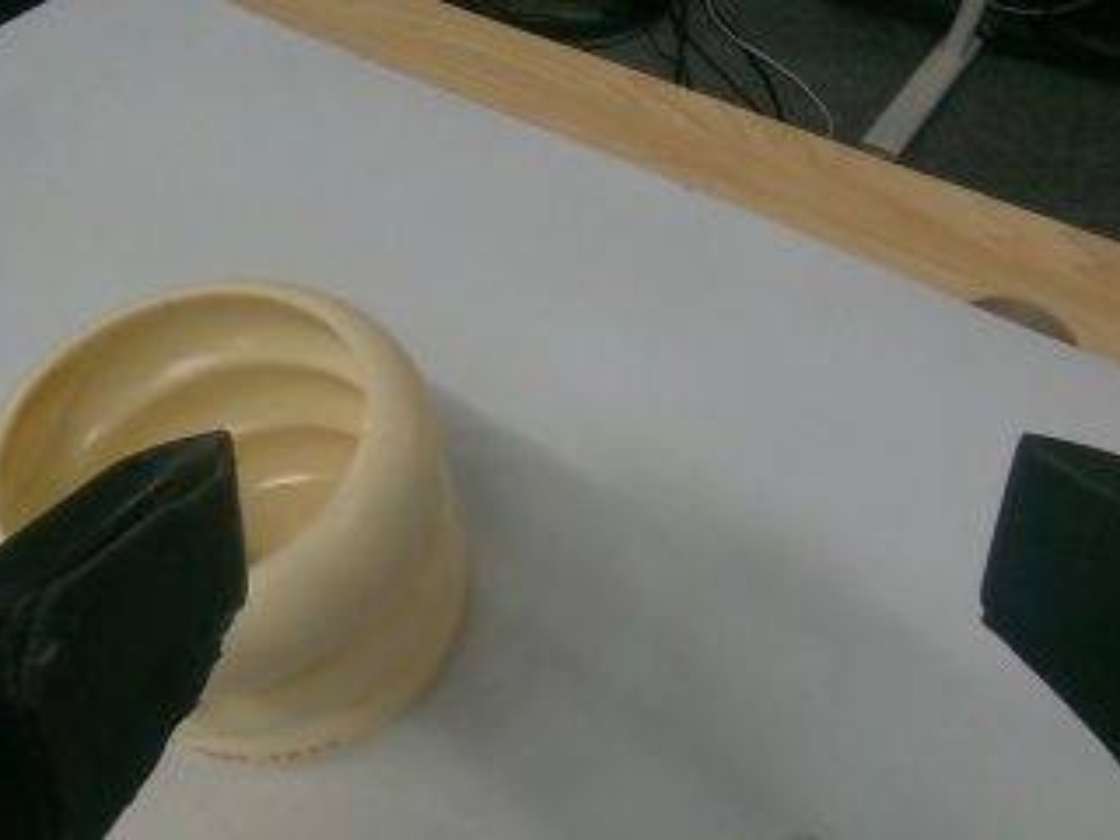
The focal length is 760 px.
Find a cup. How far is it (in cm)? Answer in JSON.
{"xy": [372, 474], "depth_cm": 15.4}
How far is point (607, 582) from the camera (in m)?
0.242
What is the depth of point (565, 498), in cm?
26.0
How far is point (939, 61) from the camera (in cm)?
141.4
